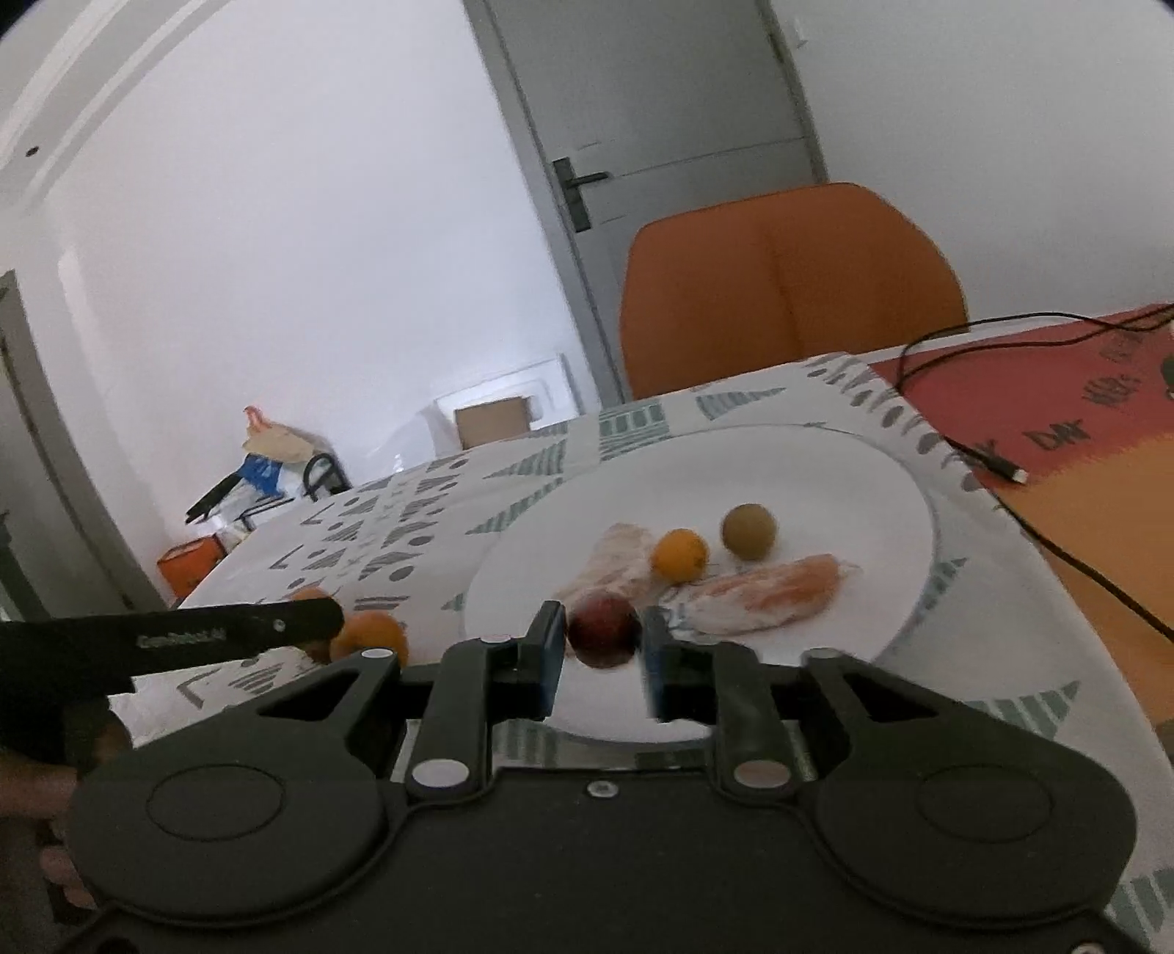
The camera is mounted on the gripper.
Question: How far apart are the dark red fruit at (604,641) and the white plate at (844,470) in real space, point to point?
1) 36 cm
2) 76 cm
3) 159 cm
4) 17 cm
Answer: 4

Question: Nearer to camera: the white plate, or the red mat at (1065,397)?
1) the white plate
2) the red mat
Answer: 1

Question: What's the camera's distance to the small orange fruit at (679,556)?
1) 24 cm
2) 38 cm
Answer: 1

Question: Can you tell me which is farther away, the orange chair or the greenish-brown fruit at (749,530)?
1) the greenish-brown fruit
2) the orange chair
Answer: 2

